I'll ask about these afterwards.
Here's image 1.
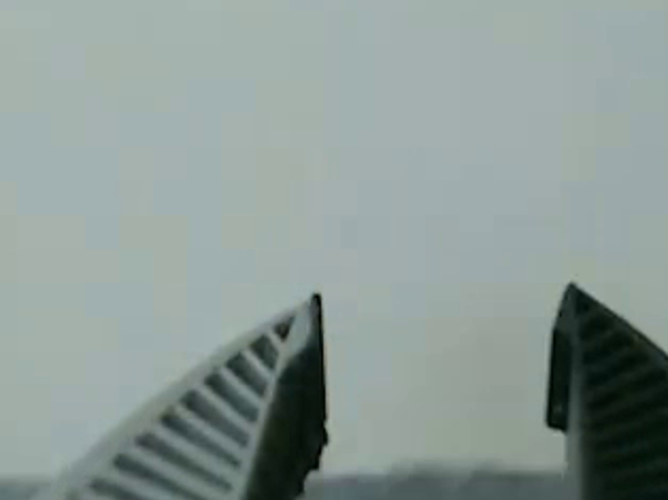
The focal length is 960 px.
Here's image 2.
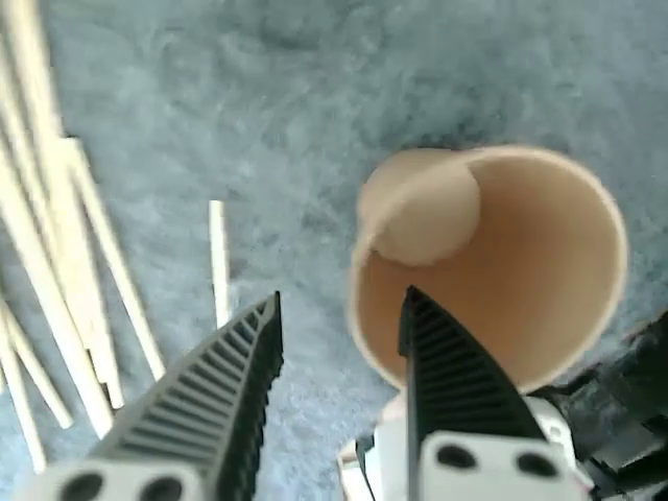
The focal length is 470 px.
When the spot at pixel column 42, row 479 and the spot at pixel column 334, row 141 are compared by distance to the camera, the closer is the spot at pixel column 42, row 479.
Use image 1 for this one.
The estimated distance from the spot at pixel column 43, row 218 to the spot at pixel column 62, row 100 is 3 inches.
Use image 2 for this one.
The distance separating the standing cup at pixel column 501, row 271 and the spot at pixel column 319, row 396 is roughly 5 inches.
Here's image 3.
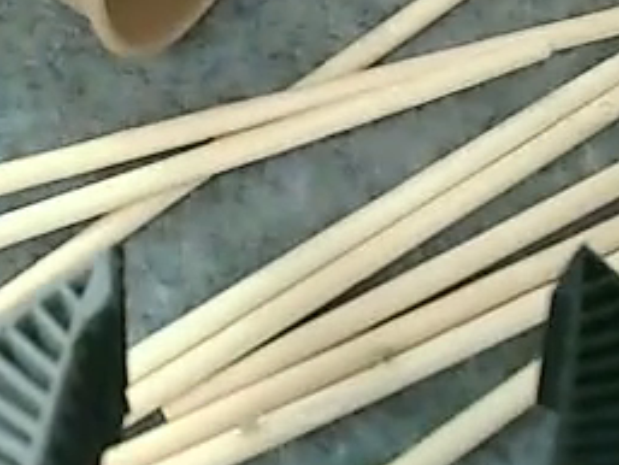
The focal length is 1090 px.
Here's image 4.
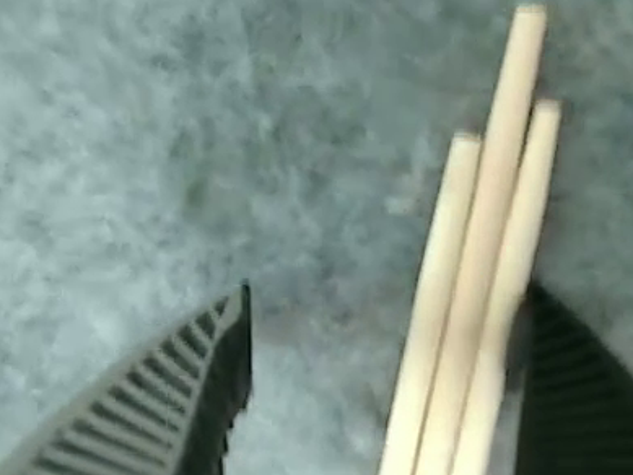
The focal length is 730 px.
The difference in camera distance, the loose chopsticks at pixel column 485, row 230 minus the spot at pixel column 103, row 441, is 1 inch.
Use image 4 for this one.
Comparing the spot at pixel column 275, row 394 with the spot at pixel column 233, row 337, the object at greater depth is the spot at pixel column 275, row 394.
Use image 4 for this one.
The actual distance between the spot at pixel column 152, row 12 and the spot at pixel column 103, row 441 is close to 3 inches.
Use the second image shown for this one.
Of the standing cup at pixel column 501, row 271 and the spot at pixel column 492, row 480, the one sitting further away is the standing cup at pixel column 501, row 271.
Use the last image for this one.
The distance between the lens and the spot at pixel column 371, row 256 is 5 inches.
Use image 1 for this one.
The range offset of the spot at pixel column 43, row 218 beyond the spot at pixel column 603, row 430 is 17 inches.
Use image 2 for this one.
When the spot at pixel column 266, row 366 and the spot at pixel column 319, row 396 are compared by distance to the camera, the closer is the spot at pixel column 266, row 366.
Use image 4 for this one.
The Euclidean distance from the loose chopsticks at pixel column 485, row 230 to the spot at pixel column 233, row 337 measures 2 inches.
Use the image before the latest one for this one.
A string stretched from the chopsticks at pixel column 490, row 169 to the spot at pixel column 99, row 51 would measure 3 inches.
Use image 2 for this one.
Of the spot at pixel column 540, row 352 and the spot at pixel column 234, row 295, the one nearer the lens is the spot at pixel column 540, row 352.
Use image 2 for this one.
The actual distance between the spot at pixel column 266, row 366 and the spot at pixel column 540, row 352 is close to 4 inches.
